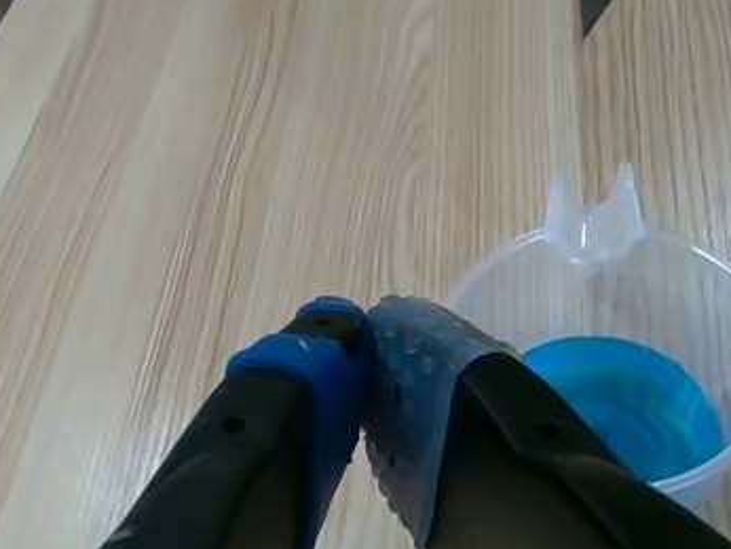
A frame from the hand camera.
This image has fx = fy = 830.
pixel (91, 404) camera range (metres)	0.37
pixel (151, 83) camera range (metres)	0.53
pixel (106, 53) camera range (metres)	0.56
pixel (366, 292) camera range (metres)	0.38
